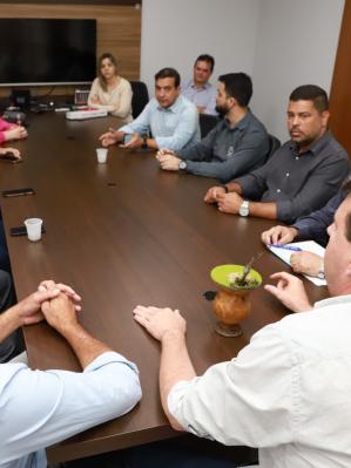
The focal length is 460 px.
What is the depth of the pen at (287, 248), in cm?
175.3
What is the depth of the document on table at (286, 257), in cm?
173.5
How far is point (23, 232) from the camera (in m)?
1.878
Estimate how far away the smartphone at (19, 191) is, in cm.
234.0
